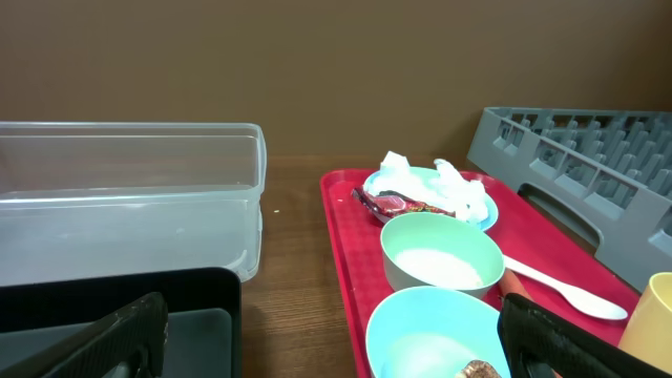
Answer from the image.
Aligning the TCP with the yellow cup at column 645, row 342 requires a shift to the right.
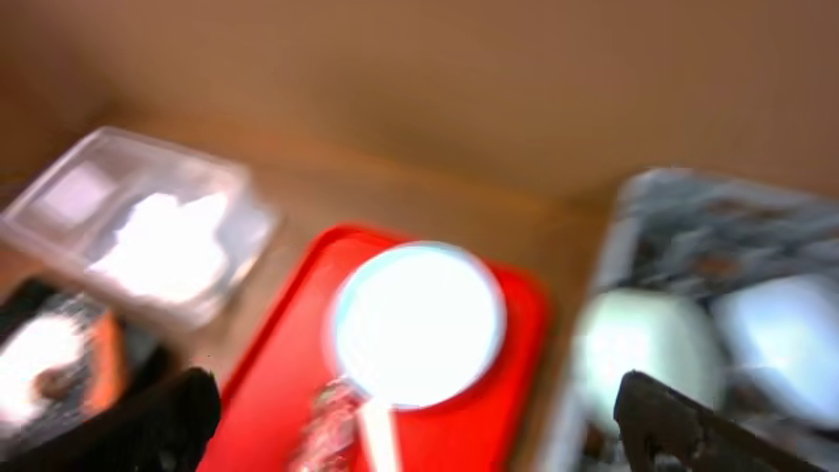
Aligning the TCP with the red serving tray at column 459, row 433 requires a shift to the right.
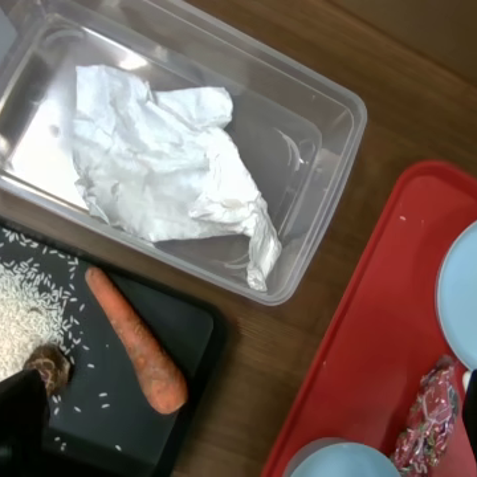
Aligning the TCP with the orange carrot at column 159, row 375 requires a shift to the left.
